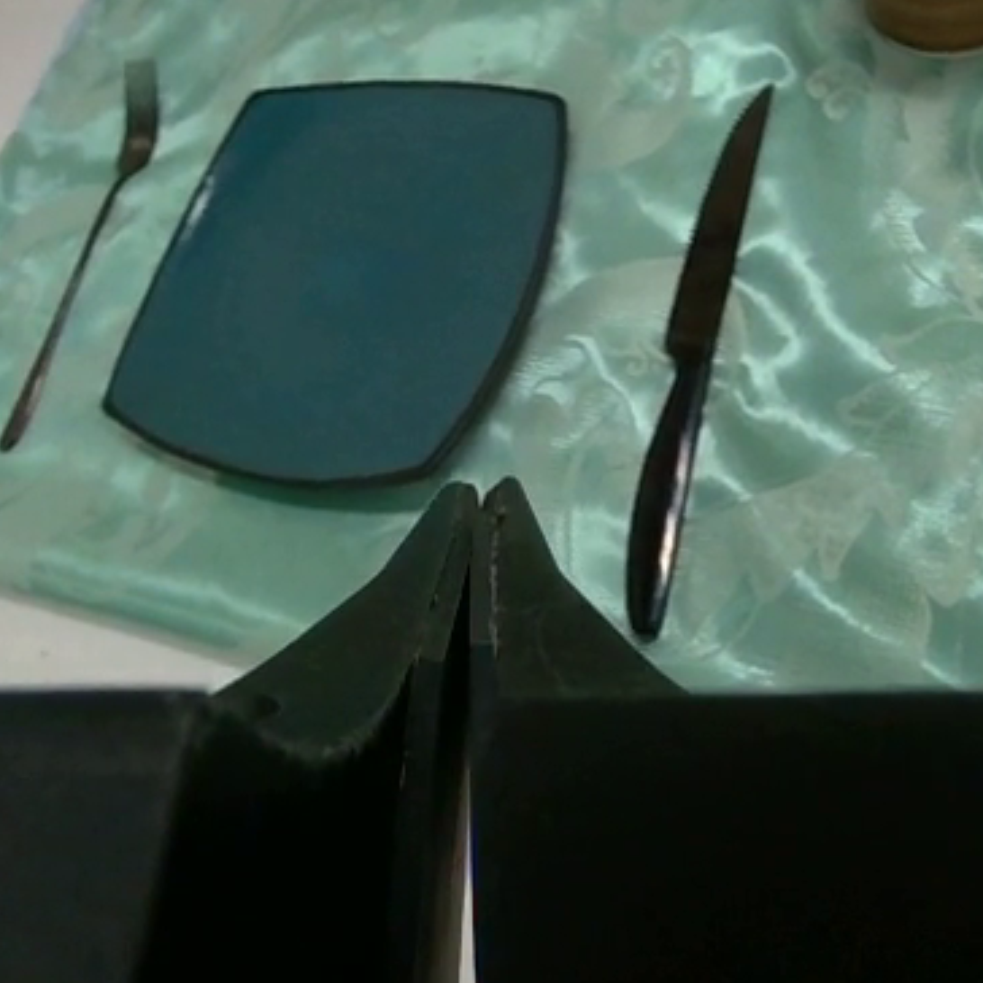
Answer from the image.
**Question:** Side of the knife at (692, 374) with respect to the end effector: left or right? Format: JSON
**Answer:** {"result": "right"}

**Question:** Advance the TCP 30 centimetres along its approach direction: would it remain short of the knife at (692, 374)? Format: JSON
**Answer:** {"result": false}

